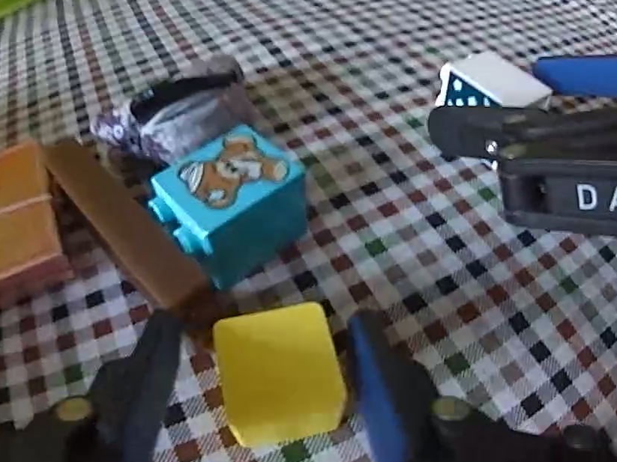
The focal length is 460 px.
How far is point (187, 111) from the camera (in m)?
0.163
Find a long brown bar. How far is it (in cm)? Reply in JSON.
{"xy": [133, 219], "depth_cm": 14.0}
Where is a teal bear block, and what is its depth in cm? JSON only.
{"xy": [234, 204], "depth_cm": 13.1}
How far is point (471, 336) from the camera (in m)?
0.128
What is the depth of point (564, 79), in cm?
17.1
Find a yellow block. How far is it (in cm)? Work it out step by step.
Pixel: (279, 374)
Endpoints: (219, 388), (341, 363)
Apparent size = sqrt((341 - 219)**2 + (388 - 363)**2) = 125 px
Actual size ~ 2.9 cm
Depth = focal length * actual size / apparent size = 460 * 2.9 / 125 = 10.7 cm
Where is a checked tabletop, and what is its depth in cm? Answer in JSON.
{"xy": [425, 294], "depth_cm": 14.0}
